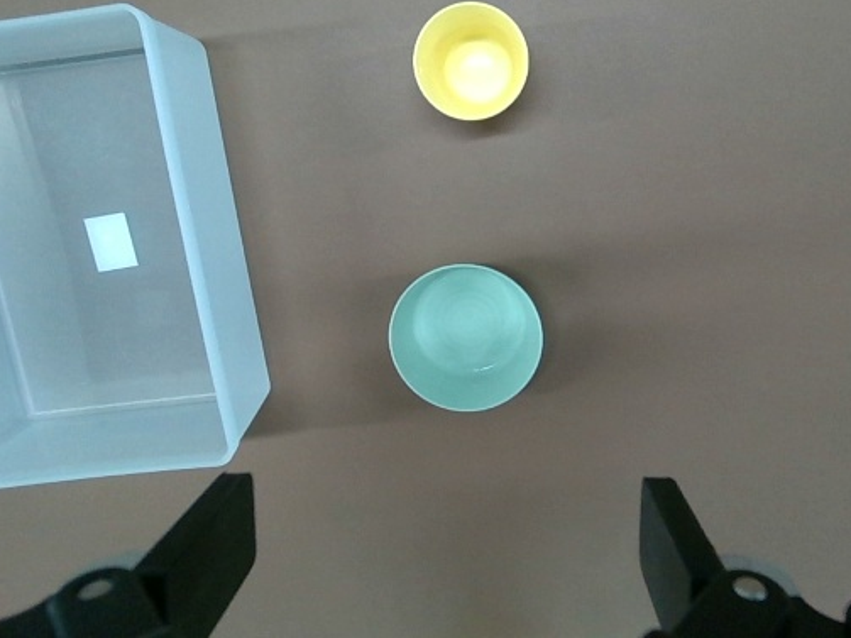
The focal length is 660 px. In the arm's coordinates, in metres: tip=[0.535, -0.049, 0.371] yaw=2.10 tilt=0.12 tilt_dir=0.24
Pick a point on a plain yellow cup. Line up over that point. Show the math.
Plain yellow cup: at (471, 55)
Spot straight below the gripper: (496, 219)
Error right in the image ≈ -0.017 m
Error up in the image ≈ 0.129 m
Image right, in the arm's axes = (cos(yaw), sin(yaw)) = (cos(2.10), sin(2.10)) = (-0.505, 0.863)
Image up, in the arm's axes = (-sin(yaw), cos(yaw)) = (-0.863, -0.505)
Move = error right · image right + error up · image up = -0.017 · (-0.505, 0.863) + 0.129 · (-0.863, -0.505) = (-0.103, -0.080) m
New position = tip + move = (0.535, -0.049) + (-0.103, -0.080) = (0.432, -0.129) m
Distance to move = √((-0.103)² + (-0.080)²) = 0.130 m
Lined up to begin with (within 0.02 m)? 0.130 ≥ 0.02, so no
